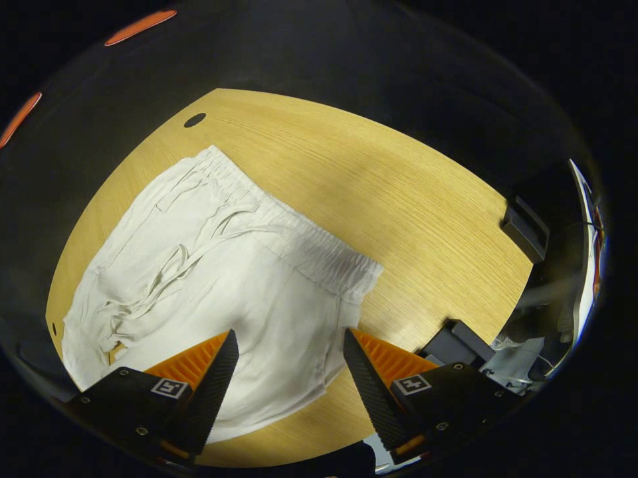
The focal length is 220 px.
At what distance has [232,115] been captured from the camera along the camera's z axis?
0.31 m

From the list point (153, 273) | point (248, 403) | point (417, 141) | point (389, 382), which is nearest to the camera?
point (389, 382)

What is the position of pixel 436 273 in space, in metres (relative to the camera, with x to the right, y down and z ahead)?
(0.110, 0.035, 0.173)

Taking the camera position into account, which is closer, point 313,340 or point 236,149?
point 313,340

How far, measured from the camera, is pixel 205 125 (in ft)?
1.00

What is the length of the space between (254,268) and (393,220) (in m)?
0.14

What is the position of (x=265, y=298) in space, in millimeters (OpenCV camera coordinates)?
(-44, 57, 167)

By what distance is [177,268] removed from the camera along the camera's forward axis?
18.6 centimetres

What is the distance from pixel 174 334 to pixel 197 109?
1.664 ft

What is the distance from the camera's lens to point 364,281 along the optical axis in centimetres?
16.6

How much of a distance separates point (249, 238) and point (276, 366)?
134 millimetres

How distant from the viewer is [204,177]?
9.02 inches

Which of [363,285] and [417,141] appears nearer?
[363,285]

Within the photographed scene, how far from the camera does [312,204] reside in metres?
0.21

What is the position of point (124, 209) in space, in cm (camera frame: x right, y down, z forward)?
(-32.6, -6.2, 24.7)

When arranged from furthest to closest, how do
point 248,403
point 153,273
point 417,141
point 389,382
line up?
1. point 417,141
2. point 153,273
3. point 248,403
4. point 389,382

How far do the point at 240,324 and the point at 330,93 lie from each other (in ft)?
2.31

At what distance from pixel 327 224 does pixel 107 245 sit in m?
0.35

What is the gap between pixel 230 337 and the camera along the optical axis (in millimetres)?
126

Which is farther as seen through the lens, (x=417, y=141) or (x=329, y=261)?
(x=417, y=141)

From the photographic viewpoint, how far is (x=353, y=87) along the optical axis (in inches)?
19.10

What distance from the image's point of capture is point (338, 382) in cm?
14.2

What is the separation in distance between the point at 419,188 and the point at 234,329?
0.792 feet
